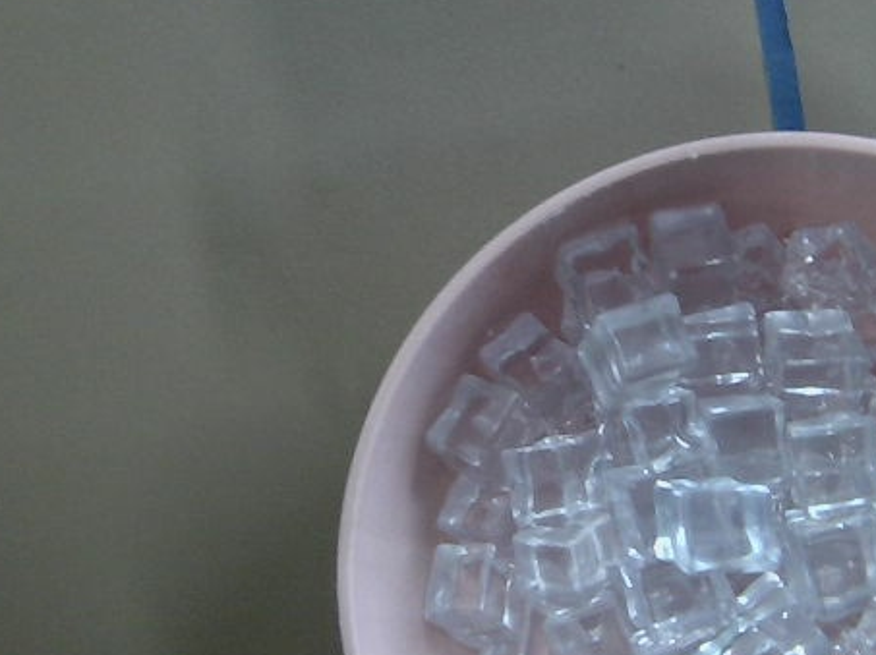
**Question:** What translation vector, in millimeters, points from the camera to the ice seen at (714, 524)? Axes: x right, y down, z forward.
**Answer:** 60, 53, 219

